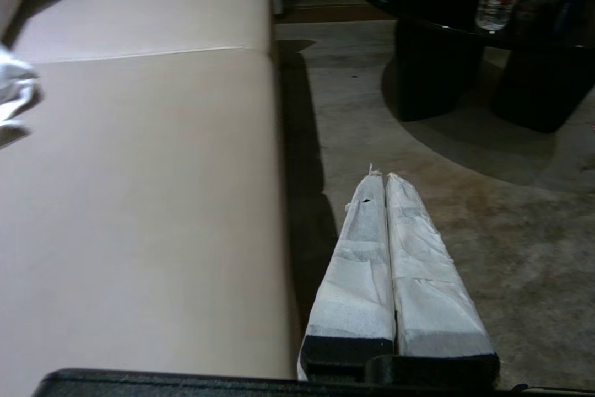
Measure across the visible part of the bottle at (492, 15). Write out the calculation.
True size ≈ 7.0 cm
Opposite edges: (476, 15), (510, 15)
Size in the image = 510 - 476 = 34 px
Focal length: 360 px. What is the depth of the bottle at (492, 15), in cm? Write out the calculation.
Depth = focal length · true size / size in the image = 360 · 7.0 / 34 = 74.1 cm
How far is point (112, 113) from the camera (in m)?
0.522
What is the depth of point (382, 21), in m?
1.887
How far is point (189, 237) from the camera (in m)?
0.369
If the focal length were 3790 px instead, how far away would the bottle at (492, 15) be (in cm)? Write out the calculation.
Depth = focal length · true size / size in the image = 3790 · 7.0 / 34 = 780.3 cm
